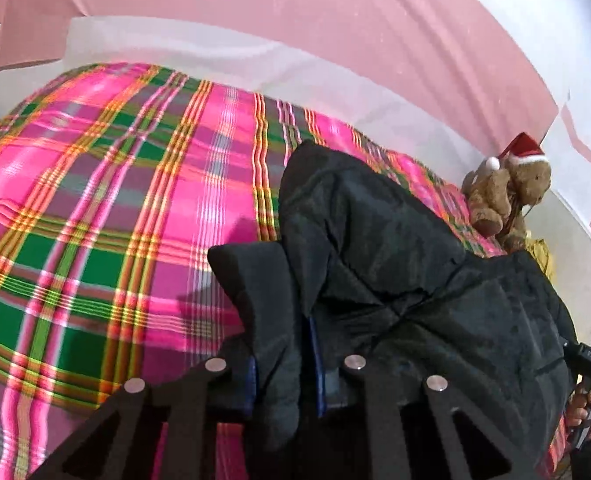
- What's the distance from my viewpoint to pixel (158, 241)? Report lengths in centimeters.
- The camera is 23.6 cm from pixel (158, 241).
- Find the depth of pixel (239, 18). Report lengths in centimeters.
- The depth is 47.3 cm.
- Give me the range from the camera to pixel (388, 94). Report lengths in centimeters.
- I'd estimate 65.8 cm.
- Camera-wise, pixel (439, 166) or pixel (213, 288), which is closer?
- Pixel (213, 288) is the nearer one.
- Less than 57 cm from the camera: is that where pixel (402, 158) is?
- Nope.
